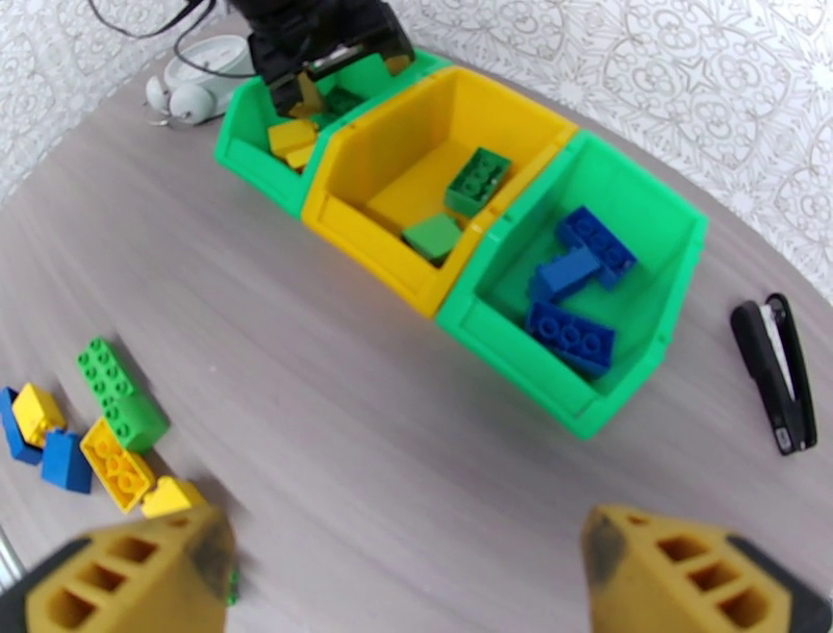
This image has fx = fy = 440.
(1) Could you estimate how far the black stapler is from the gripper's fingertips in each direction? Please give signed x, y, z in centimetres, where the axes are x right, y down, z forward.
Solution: [30.3, -4.2, 19.0]
